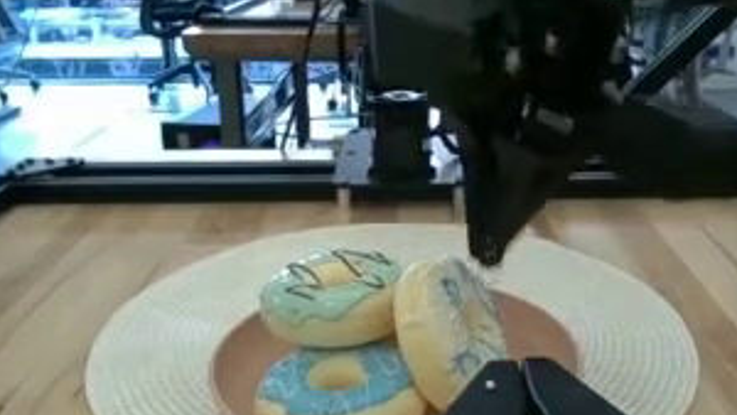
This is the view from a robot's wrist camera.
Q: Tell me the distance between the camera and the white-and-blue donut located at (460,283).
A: 38.5cm.
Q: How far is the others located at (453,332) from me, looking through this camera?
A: I'd estimate 35.9cm.
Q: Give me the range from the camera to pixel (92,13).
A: 436.7cm.
